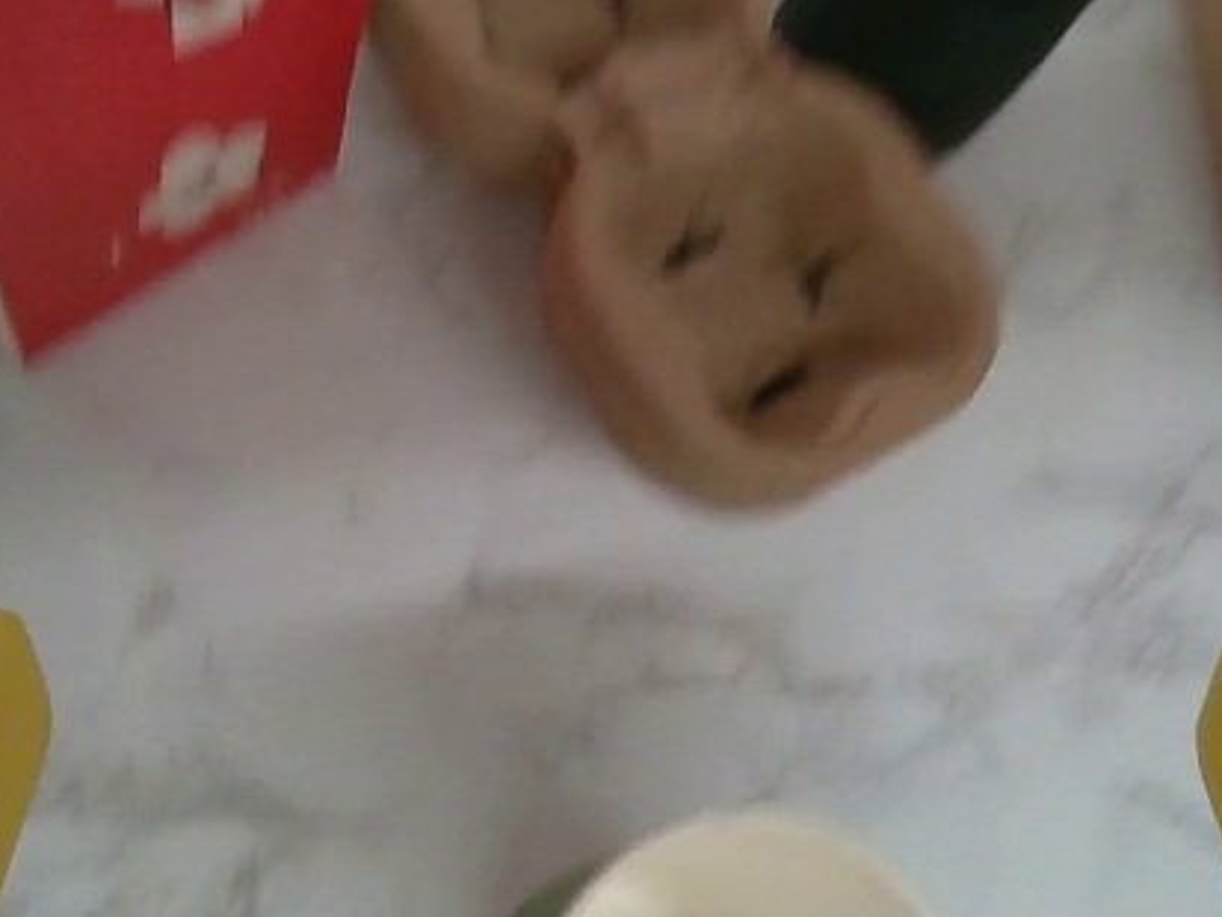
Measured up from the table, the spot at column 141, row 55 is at one hundred eleven millimetres.
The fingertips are two hundred thirty millimetres off the table.
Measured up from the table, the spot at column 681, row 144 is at eighty-one millimetres.
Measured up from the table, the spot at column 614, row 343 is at seventy-eight millimetres.
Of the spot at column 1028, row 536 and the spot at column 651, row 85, the spot at column 1028, row 536 is lower.
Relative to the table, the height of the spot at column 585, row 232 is eighty-one millimetres.
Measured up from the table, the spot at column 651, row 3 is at fifty-six millimetres.
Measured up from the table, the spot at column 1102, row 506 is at zero millimetres.
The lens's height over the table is three hundred twenty-five millimetres.
